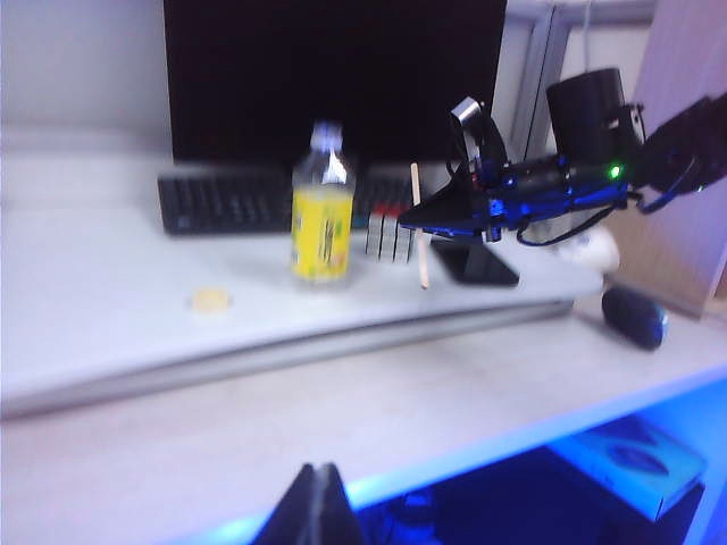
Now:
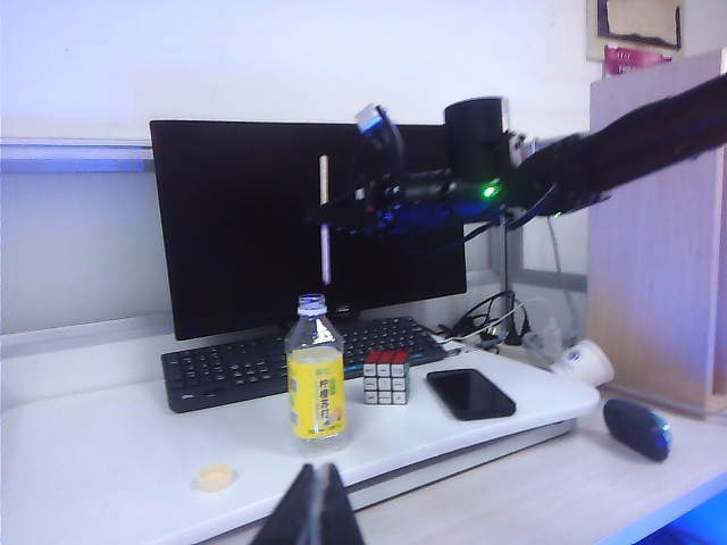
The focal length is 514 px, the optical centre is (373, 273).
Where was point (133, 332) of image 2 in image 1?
[128, 148]
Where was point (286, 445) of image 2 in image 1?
[284, 283]
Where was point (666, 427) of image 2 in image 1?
[663, 320]
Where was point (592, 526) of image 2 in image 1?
[573, 397]
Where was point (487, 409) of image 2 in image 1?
[488, 278]
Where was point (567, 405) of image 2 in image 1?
[569, 286]
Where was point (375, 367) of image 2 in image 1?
[380, 224]
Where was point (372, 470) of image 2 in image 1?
[367, 319]
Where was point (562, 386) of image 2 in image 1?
[566, 268]
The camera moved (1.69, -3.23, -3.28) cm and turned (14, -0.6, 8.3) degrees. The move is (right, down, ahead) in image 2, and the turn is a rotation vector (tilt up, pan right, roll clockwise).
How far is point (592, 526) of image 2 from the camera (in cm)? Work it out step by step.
In image 1: (573, 397)
Lens distortion: small
Corrected for the turn = (573, 397) rotated by (-14, 0.6, -8.3) degrees = (624, 507)
Parallax in x = 624 − 592 = 32 px
Pixels from centre = 624 − 373 = 251 px
Depth = (focal length × move right − pixels from centre × move ahead) / parallax = (514 × 1.69 − 251 × (-3.28)) / 32 = (868.66 − (-823.28)) / 32 = 1691.94 / 32 = 52.9 cm
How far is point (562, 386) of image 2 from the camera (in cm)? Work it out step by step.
In image 1: (566, 268)
Lens distortion: small
Corrected for the turn = (566, 268) rotated by (-14, 0.6, -8.3) degrees = (583, 366)
Parallax in x = 583 − 562 = 21 px
Pixels from centre = 583 − 373 = 210 px
Depth = (focal length × move right − pixels from centre × move ahead) / parallax = (514 × 1.69 − 210 × (-3.28)) / 21 = (868.66 − (-688.8)) / 21 = 1557.46 / 21 = 74.2 cm
